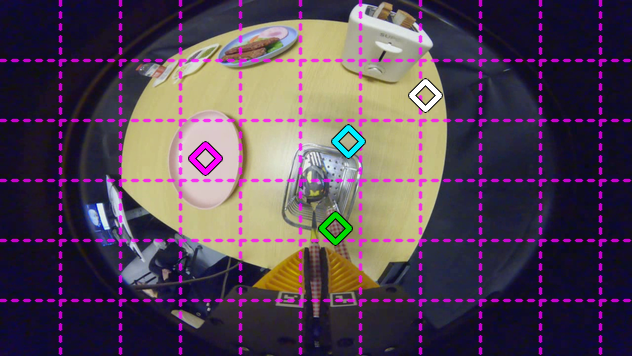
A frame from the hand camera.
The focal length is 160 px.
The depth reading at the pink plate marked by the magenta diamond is 0.262 meters.
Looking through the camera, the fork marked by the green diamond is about 0.168 meters away.
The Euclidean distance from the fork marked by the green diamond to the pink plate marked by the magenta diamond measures 0.295 meters.
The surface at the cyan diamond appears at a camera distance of 0.264 meters.
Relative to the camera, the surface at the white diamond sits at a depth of 0.242 meters.
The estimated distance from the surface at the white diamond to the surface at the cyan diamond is 0.233 meters.
